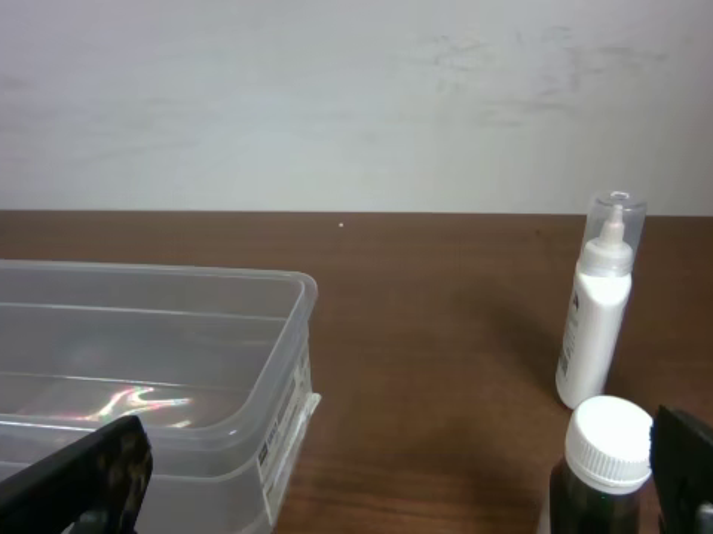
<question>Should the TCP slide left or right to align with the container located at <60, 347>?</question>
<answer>left</answer>
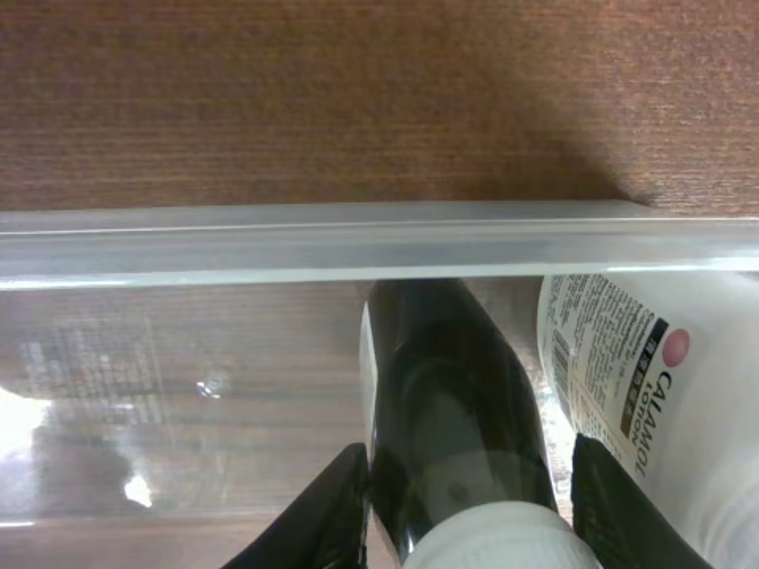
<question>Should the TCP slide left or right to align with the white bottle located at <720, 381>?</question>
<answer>right</answer>
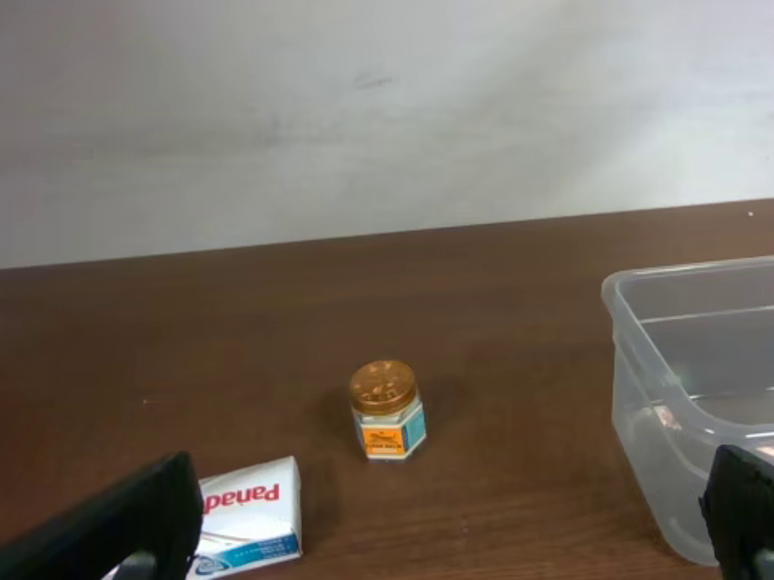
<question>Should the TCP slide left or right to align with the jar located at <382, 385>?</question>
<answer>left</answer>
